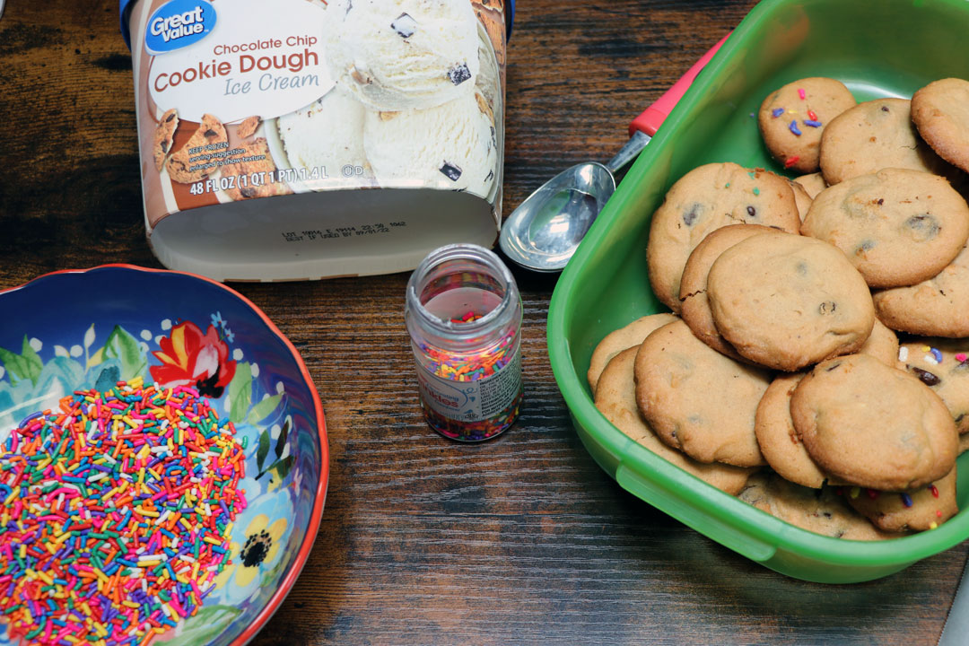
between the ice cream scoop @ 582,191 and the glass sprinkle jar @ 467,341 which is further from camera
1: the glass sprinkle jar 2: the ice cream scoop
2
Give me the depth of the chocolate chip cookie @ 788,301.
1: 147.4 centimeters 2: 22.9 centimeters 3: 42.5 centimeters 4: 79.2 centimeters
3
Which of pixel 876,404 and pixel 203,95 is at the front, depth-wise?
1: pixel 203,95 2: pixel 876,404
2
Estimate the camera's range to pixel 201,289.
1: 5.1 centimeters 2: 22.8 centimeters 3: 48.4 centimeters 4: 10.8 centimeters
3
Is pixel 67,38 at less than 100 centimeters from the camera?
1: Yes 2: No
1
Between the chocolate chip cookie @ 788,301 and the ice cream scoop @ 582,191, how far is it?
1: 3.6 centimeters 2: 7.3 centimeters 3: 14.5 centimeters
3
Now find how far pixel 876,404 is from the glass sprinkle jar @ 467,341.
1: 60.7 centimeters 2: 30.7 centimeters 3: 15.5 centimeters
3
